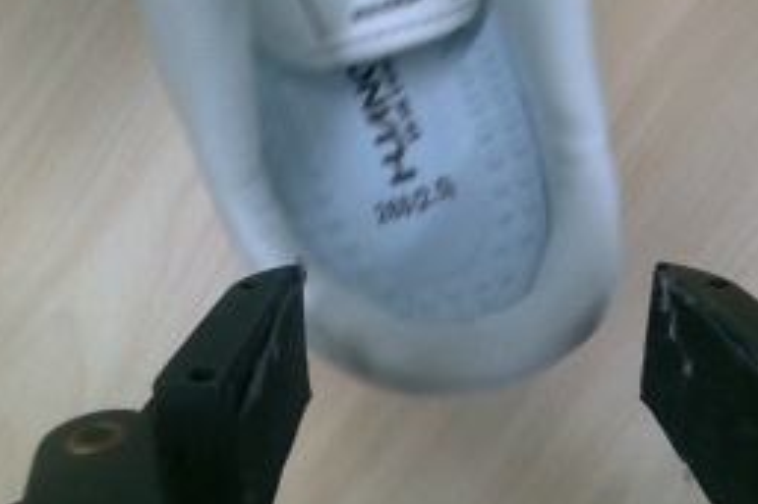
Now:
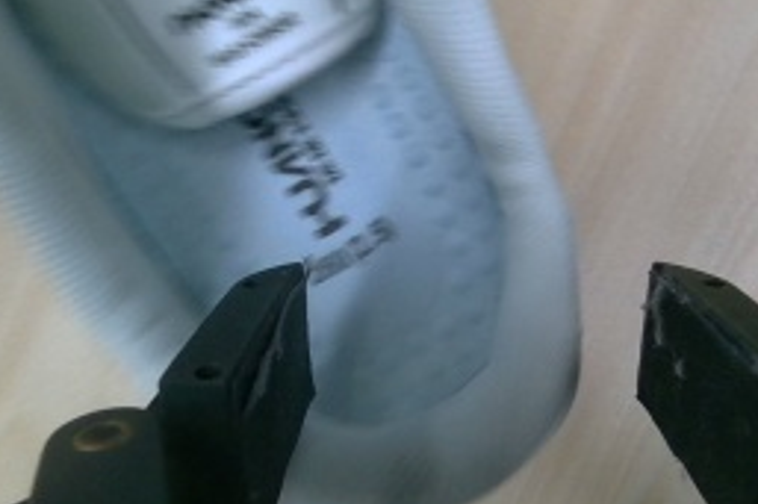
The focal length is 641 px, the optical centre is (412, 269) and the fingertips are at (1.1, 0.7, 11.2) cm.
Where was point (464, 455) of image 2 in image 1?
[481, 383]
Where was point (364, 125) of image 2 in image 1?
[449, 97]
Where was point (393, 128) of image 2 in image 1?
[471, 105]
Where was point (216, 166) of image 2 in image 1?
[319, 106]
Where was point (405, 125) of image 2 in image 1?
[481, 104]
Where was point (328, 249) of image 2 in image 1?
[397, 194]
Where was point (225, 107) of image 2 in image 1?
[344, 57]
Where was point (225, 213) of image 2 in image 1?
[318, 147]
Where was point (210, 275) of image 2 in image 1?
[297, 194]
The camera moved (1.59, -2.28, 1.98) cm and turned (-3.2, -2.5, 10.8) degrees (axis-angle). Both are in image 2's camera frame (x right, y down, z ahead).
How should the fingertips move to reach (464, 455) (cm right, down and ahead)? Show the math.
Same point in image 1: (481, 383)
Lens distortion: small
With the camera's turn undone = (481, 383) rotated by (3.2, 2.5, -10.8) degrees = (525, 330)
Shift in y = 330 - 455 = -125 px
Pixels from centre = 330 - 269 = 61 px
Depth = (focal length × move down - pixels from centre × move ahead) / shift = (641 × (-2.28) - 61 × 1.98) / (-125) = (-1461.48 - 120.78) / (-125) = -1582.26 / (-125) = 12.7 cm
Right of the camera = (x - centre x) × depth / focal length = (464 - 412) × 12.7 / 641 = 1.0 cm
Down from the camera = (y - centre y) × depth / focal length = (455 - 269) × 12.7 / 641 = 3.7 cm
Offset = (right, down, depth) - fingertips = (1.0, 3.7, 12.7) - (1.1, 0.7, 11.2) = (-0.1, 3.0, 1.5) cm
Is that point where the fingertips would close? no
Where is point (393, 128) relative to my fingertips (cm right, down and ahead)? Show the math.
Same point in image 1: (471, 105)
Lens distortion: small
With the camera's turn undone = (471, 105) rotated by (3.2, 2.5, -10.8) degrees = (464, 55)
Shift in y = 55 - 128 = -73 px
Pixels from centre = 55 - 269 = -214 px
Depth = (focal length × move down - pixels from centre × move ahead) / shift = (641 × (-2.28) - (-214) × 1.98) / (-73) = (-1461.48 - (-423.72)) / (-73) = -1037.76 / (-73) = 14.2 cm
Right of the camera = (x - centre x) × depth / focal length = (393 - 412) × 14.2 / 641 = -0.4 cm
Down from the camera = (y - centre y) × depth / focal length = (128 - 269) × 14.2 / 641 = -3.1 cm
Offset = (right, down, depth) - fingertips = (-0.4, -3.1, 14.2) - (1.1, 0.7, 11.2) = (-1.5, -3.8, 3.0) cm
Is that point where the fingertips would close? no
